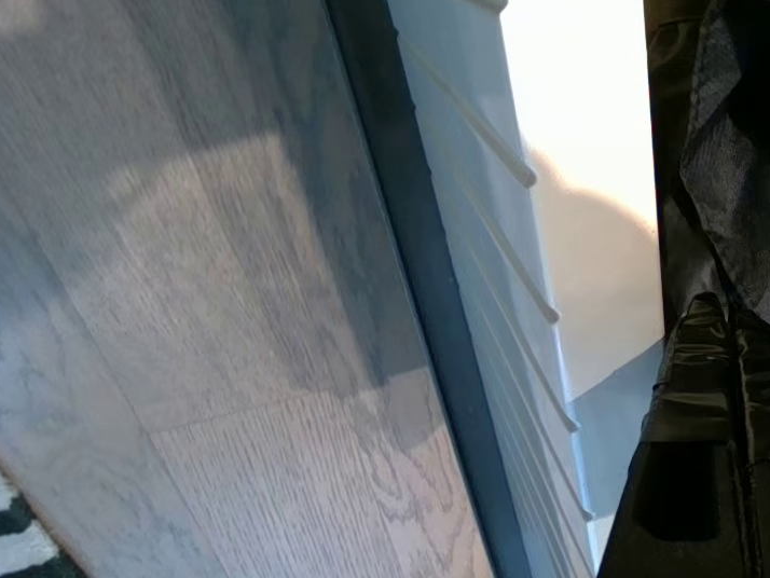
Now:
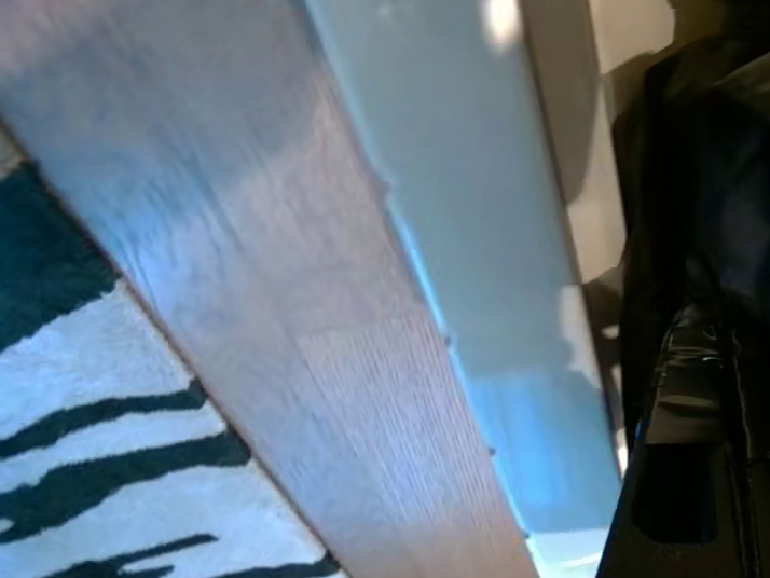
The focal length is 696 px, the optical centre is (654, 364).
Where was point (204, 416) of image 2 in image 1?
[27, 541]
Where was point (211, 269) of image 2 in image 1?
[49, 361]
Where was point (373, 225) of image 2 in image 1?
[248, 304]
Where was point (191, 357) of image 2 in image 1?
[14, 470]
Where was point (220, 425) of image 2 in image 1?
[49, 550]
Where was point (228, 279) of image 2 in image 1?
[69, 373]
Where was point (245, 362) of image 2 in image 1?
[87, 470]
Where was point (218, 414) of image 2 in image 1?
[47, 537]
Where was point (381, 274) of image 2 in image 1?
[256, 356]
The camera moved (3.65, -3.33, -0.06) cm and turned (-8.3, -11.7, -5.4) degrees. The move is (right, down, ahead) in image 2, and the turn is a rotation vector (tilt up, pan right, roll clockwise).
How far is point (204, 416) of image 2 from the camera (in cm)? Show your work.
Same point in image 1: (27, 541)
Lens distortion: too large to triangulate
Depth by eye ≈ 58.0 cm
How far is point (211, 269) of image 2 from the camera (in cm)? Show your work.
Same point in image 1: (49, 361)
Lens distortion: too large to triangulate
Depth by eye ≈ 50.5 cm
